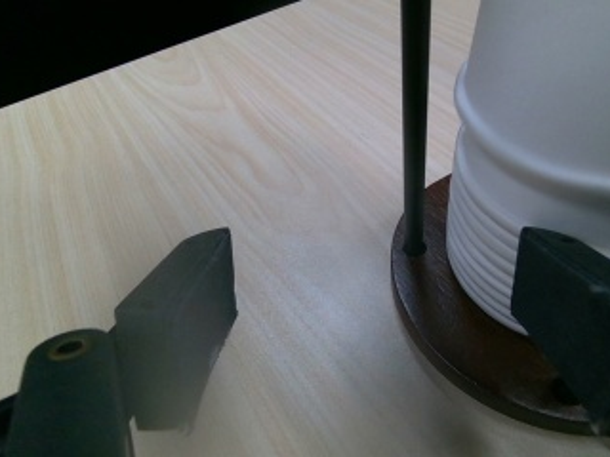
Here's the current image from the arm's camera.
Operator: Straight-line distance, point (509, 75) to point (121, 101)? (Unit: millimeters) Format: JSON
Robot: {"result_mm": 257}
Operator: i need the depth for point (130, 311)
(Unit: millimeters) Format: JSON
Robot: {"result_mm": 66}
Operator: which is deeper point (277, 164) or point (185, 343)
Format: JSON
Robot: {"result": "point (277, 164)"}
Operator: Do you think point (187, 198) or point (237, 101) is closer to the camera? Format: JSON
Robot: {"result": "point (187, 198)"}
